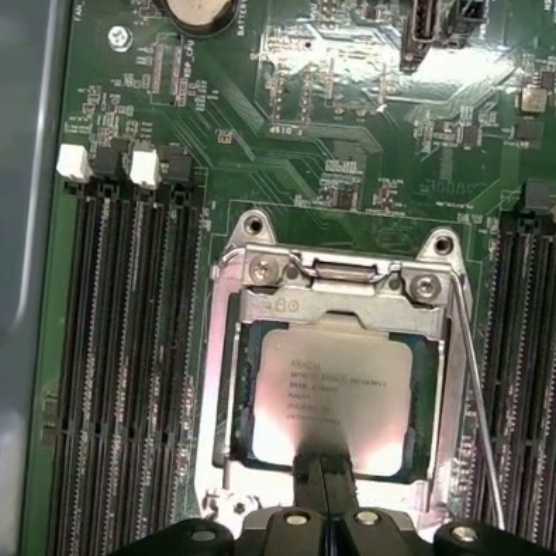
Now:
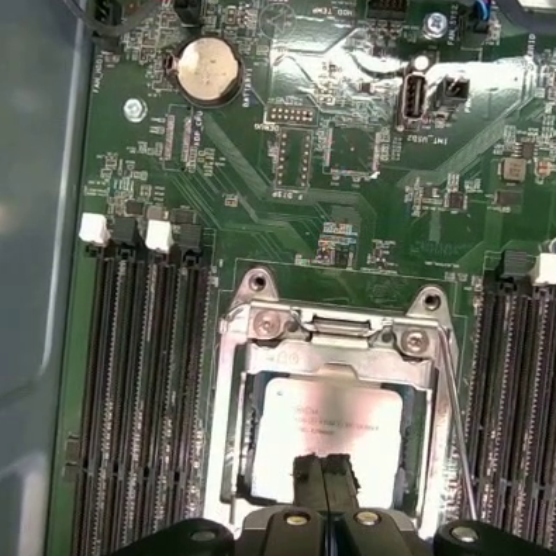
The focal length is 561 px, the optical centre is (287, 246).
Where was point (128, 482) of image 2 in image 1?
[112, 445]
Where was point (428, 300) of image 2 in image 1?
[439, 244]
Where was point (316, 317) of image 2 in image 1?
[317, 261]
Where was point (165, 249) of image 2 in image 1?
[152, 185]
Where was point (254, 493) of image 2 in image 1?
[249, 455]
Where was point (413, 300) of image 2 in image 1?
[423, 244]
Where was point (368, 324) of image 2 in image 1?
[374, 269]
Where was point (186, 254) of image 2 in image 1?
[175, 189]
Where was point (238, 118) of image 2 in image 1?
[232, 48]
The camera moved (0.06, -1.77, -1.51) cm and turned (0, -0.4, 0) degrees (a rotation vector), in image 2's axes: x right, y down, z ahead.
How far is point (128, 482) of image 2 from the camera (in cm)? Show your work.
Match in image 1: (112, 445)
Lens distortion: small
With the camera's turn undone = (112, 445) rotated by (0, 0.4, 0) degrees = (116, 445)
Parallax in y = 445 − 482 = -37 px
Pixels from centre = 445 − 246 = 199 px
Depth = (focal length × move down − pixels from centre × move ahead) ÷ parallax = (561 × (-1.77) − 199 × (-1.51)) ÷ (-37) = (-992.97 − (-300.49)) ÷ (-37) = -692.48 ÷ (-37) = 18.7 cm
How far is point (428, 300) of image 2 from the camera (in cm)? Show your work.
Match in image 1: (439, 244)
Lens distortion: small
With the camera's turn undone = (439, 244) rotated by (0, 0.4, 0) degrees = (443, 244)
Parallax in y = 244 − 300 = -56 px
Pixels from centre = 244 − 246 = -2 px
Depth = (focal length × move down − pixels from centre × move ahead) ÷ parallax = (561 × (-1.77) − (-2) × (-1.51)) ÷ (-56) = (-992.97 − 3.02) ÷ (-56) = -995.99 ÷ (-56) = 17.8 cm
